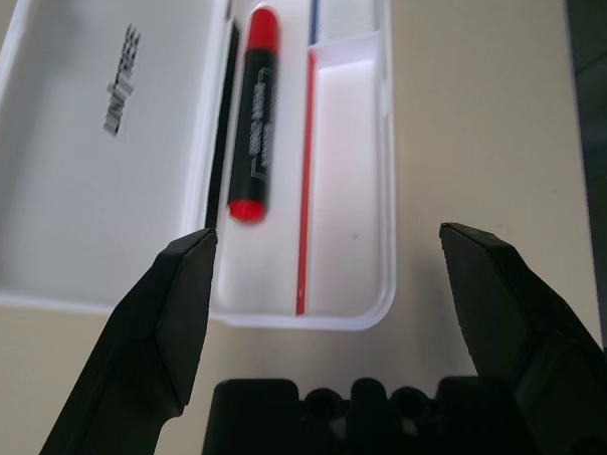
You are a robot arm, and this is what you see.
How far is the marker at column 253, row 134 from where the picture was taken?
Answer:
7.7 in
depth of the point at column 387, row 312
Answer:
6.2 in
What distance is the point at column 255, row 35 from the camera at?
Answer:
8.5 in
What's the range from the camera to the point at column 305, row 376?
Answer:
6.4 in
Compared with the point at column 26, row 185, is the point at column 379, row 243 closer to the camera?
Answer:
no
